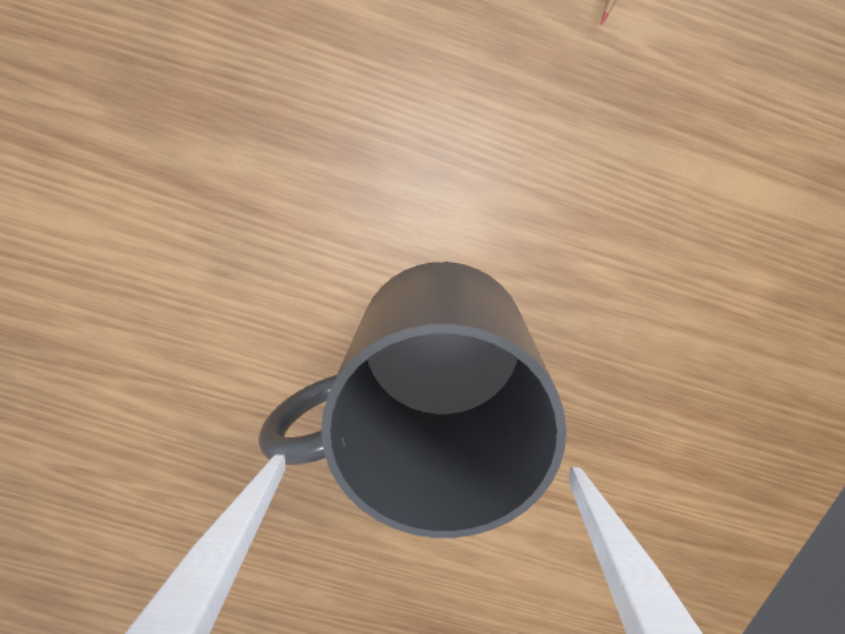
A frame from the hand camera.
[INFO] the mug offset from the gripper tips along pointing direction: 7.3 cm
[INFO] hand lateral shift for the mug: right by 0.2 cm
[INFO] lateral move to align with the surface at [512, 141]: right by 3.5 cm
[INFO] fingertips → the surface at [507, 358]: 8.2 cm
